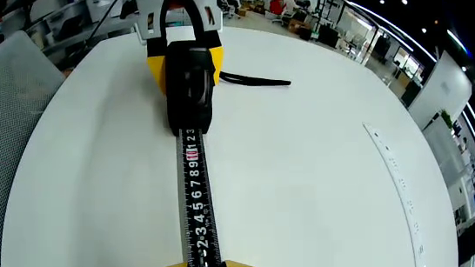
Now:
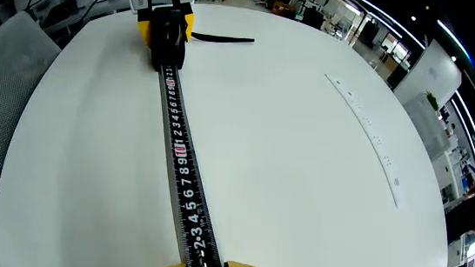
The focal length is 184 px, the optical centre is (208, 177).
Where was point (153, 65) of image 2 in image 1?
[170, 125]
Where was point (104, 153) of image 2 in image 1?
[115, 261]
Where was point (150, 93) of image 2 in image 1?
[166, 173]
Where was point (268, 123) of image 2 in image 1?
[311, 220]
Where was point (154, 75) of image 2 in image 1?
[171, 140]
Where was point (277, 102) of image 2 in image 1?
[322, 182]
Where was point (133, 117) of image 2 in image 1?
[146, 213]
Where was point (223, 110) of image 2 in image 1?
[261, 206]
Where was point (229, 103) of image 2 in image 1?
[268, 192]
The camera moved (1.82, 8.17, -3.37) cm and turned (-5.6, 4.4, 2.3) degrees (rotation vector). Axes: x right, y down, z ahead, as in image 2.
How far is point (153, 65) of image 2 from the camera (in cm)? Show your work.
Same point in image 1: (170, 125)
Lens distortion: too large to triangulate
Estimated depth ≈ 21.4 cm
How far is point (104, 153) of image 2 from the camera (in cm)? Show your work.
Same point in image 1: (115, 261)
Lens distortion: too large to triangulate
Estimated depth ≈ 15.7 cm
